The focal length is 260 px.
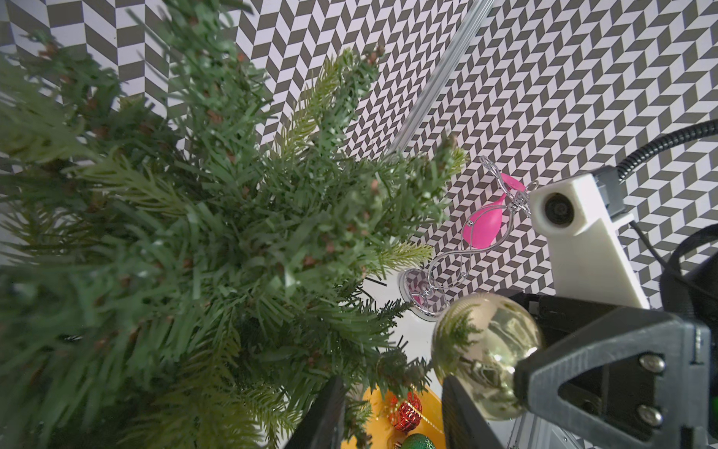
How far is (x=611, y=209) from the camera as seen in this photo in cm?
14.8

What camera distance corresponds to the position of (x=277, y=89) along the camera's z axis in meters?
0.444

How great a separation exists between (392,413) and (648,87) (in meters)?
0.717

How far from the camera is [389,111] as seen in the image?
65.9 centimetres

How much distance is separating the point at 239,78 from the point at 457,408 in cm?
12.5

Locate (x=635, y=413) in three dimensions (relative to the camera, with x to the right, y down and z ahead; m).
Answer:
(0.125, 0.080, 0.106)

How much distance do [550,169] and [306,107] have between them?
624 mm

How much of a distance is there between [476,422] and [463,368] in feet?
0.184

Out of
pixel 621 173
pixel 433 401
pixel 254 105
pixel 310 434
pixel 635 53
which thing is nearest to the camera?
pixel 310 434

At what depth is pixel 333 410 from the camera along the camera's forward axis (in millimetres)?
72

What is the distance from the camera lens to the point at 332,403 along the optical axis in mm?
74

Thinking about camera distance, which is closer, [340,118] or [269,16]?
[340,118]

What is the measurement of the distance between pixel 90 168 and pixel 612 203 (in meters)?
0.253

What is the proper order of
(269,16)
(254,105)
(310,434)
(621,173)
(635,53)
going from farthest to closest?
(635,53), (269,16), (621,173), (254,105), (310,434)

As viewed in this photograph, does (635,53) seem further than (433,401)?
Yes

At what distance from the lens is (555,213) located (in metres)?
0.156

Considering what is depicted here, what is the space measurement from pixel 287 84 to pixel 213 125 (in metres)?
0.401

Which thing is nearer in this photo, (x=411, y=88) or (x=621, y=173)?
(x=621, y=173)

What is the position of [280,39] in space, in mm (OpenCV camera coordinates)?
(-116, -257, 394)

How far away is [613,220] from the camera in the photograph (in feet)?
0.490

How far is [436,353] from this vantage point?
0.131m

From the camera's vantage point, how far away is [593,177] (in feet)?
0.486

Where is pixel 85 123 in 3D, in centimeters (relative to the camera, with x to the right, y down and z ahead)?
(-9.1, -3.1, 9.1)
